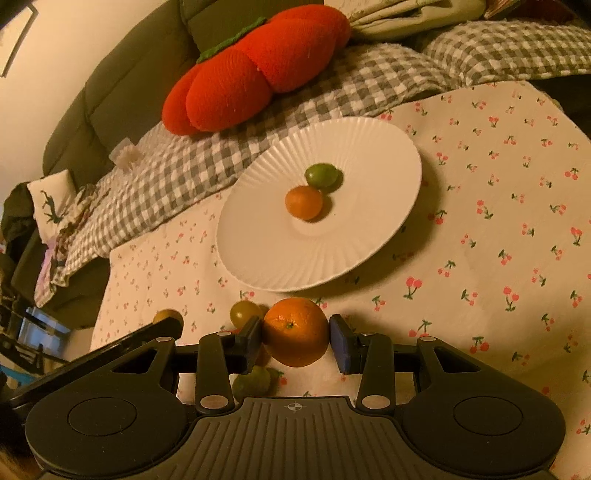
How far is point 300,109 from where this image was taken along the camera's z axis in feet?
1.13

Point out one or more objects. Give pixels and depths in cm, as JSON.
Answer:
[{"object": "big orange pumpkin cushion", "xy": [255, 70], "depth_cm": 29.9}, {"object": "white ribbed plate", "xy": [266, 251], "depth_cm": 26.5}, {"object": "small orange fruit", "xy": [304, 201], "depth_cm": 26.0}, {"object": "green fruit", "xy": [322, 177], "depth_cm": 27.1}]

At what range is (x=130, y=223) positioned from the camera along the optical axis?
1.537 feet

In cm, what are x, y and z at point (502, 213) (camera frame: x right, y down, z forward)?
(17.0, -3.5, 18.0)

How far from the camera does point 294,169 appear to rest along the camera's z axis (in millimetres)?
310

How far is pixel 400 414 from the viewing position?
5.3 centimetres

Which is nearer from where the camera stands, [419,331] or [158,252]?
[419,331]

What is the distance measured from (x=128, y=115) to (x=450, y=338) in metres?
1.13

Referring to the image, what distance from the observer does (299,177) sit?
1.008 feet

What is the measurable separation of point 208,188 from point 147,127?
0.69 meters

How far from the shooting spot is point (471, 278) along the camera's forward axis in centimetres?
17.2

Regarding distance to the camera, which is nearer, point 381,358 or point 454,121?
point 381,358

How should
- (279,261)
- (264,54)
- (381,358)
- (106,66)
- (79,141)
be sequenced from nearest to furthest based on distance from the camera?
(381,358) < (279,261) < (264,54) < (106,66) < (79,141)

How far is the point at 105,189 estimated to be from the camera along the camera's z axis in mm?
797

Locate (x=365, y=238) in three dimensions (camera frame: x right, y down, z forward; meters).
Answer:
(0.053, -0.013, 0.207)

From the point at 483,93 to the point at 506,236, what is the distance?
197 millimetres

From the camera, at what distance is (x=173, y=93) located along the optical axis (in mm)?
366

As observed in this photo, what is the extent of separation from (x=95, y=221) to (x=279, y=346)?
25.78 inches
